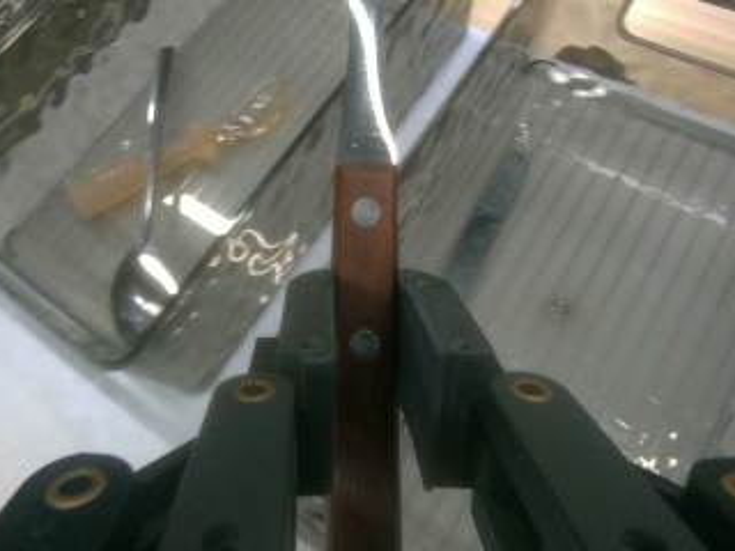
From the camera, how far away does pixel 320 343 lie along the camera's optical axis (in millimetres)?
74

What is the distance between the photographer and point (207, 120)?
27.9 cm

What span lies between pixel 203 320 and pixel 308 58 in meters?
0.182

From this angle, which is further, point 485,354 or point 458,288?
point 458,288

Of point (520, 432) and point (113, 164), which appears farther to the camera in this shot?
point (113, 164)

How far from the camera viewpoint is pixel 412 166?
0.182 m

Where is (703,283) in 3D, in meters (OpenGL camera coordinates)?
(0.149, -0.004, -0.236)

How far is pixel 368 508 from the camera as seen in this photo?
0.285 feet

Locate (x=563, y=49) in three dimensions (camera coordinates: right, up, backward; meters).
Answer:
(0.104, 0.121, -0.277)

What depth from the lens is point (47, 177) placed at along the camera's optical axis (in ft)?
0.858

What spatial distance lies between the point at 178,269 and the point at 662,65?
259mm

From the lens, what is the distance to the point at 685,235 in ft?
0.803

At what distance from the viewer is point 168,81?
29.0 centimetres

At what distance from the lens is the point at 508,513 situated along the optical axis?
6.6cm

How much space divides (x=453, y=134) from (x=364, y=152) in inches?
5.12

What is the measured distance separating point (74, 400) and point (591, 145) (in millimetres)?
285

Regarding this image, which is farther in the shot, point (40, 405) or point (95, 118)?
point (95, 118)
